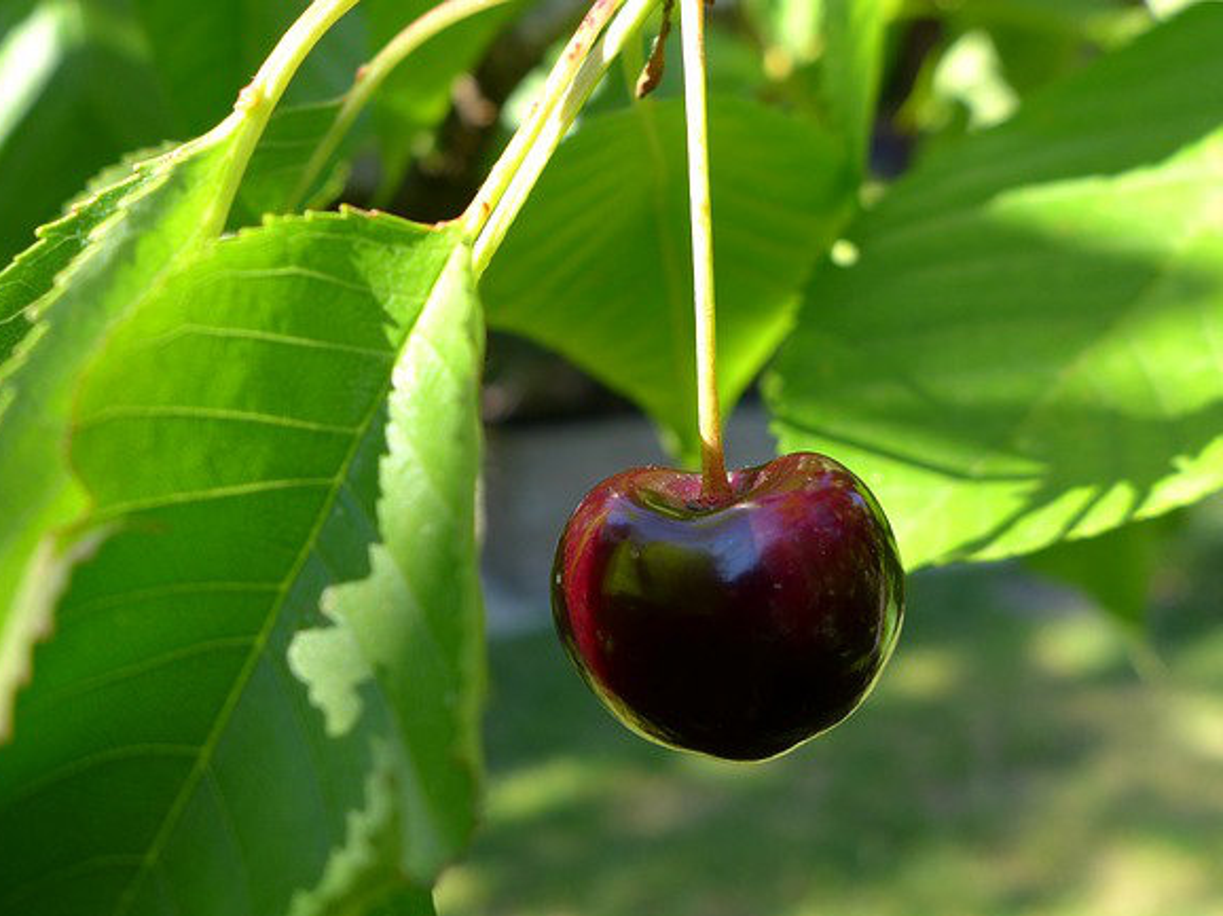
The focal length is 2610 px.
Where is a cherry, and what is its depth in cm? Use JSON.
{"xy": [728, 601], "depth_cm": 16.6}
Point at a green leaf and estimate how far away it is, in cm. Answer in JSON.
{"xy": [642, 248], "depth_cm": 23.7}
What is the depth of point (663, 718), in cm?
16.9
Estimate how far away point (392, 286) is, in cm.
16.2
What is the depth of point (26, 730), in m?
0.151
